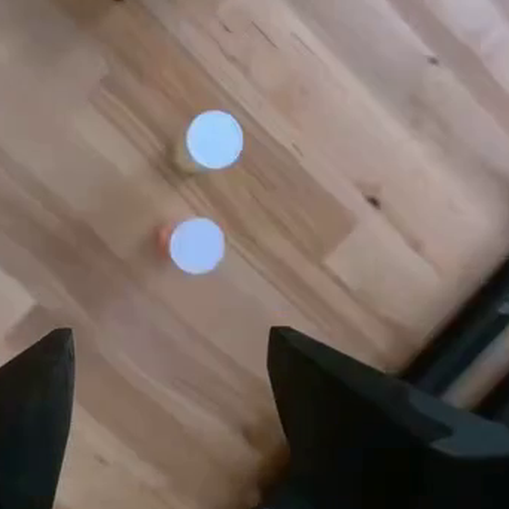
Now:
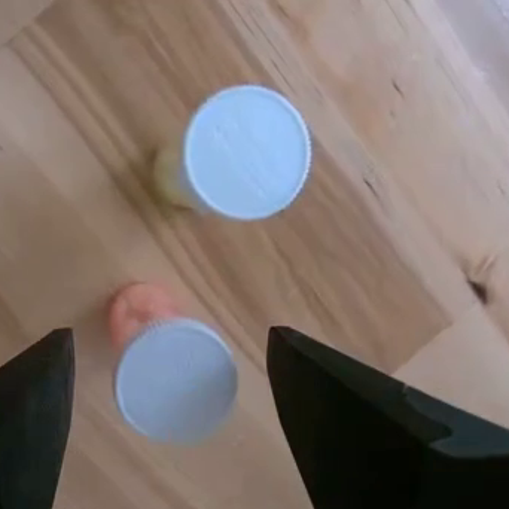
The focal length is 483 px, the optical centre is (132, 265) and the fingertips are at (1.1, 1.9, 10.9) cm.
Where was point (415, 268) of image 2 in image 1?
[331, 192]
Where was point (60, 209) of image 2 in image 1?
[124, 182]
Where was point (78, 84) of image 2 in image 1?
[127, 115]
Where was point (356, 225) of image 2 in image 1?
[291, 171]
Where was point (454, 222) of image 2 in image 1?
[351, 162]
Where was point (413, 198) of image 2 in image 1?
[323, 152]
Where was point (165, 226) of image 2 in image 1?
[183, 185]
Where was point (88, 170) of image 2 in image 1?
[137, 160]
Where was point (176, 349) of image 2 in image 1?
[196, 226]
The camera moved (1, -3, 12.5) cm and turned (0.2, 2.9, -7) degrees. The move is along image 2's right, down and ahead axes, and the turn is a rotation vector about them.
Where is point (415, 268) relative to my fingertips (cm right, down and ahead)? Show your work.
Same point in image 1: (331, 192)
Lens distortion: small
Without the rotation = (331, 192) rotated by (-0.2, -2.9, 7) degrees = (310, 218)
Disparity in x = 310 - 415 = -105 px
Pixels from centre = 310 - 132 = 178 px
Depth = (focal length * move right - pixels from centre * move ahead) / disparity = (483 * 1 - 178 * 12.5) / (-105) = (483 - 2225) / (-105) = -1742 / (-105) = 16.6 cm
Right of the camera = (x - centre x) * depth / focal length = (415 - 132) * 16.6 / 483 = 9.7 cm
Down from the camera = (y - centre y) * depth / focal length = (268 - 265) * 16.6 / 483 = 0.1 cm
Offset = (right, down, depth) - fingertips = (9.7, 0.1, 16.6) - (1.1, 1.9, 10.9) = (8.6, -1.8, 5.7) cm
Between the fingers? no
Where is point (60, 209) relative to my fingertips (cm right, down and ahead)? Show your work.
Same point in image 1: (124, 182)
Lens distortion: small
Without the rotation = (124, 182) rotated by (-0.2, -2.9, 7) degrees = (110, 182)
Disparity in x = 110 - 60 = 50 px
Pixels from centre = 110 - 132 = -22 px
Depth = (focal length * move right - pixels from centre * move ahead) / disparity = (483 * 1 - (-22) * 12.5) / 50 = (483 - (-275)) / 50 = 758 / 50 = 15.2 cm
Right of the camera = (x - centre x) * depth / focal length = (60 - 132) * 15.2 / 483 = -2.3 cm
Down from the camera = (y - centre y) * depth / focal length = (209 - 265) * 15.2 / 483 = -1.8 cm
Offset = (right, down, depth) - fingertips = (-2.3, -1.8, 15.2) - (1.1, 1.9, 10.9) = (-3.4, -3.7, 4.3) cm
Between the fingers? no
